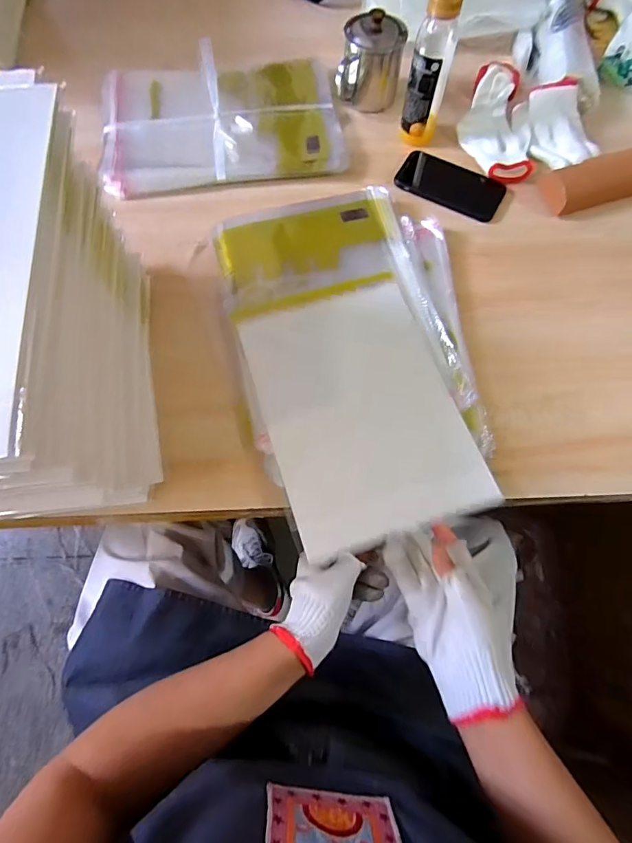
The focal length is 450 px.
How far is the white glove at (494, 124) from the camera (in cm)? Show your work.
Edge pixels: (488, 63), (507, 184)
Actual size ≈ 18.0 cm
Size in pixels = √((507 - 488)² + (184 - 63)²) = 122 px
Distance = focal length · actual size / size in pixels = 450 · 18.0 / 122 = 66.4 cm
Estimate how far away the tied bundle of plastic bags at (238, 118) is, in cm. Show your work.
Edge pixels: (101, 134), (334, 105)
Actual size ≈ 35.2 cm
Size in pixels = √((334 - 101)² + (134 - 105)²) = 235 px
Distance = focal length · actual size / size in pixels = 450 · 35.2 / 235 = 67.4 cm
